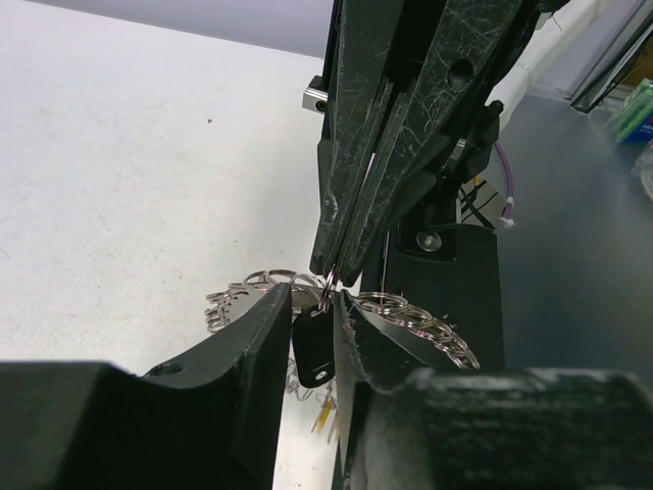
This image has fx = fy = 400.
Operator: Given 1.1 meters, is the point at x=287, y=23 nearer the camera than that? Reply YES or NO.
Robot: YES
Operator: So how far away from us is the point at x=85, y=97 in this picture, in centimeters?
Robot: 55.3 centimeters
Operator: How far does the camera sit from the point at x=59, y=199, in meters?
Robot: 0.463 meters
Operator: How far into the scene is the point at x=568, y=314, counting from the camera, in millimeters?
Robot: 452 millimeters
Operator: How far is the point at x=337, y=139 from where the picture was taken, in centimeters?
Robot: 13.7 centimeters
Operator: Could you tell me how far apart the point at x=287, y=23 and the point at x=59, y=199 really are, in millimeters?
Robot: 458 millimeters
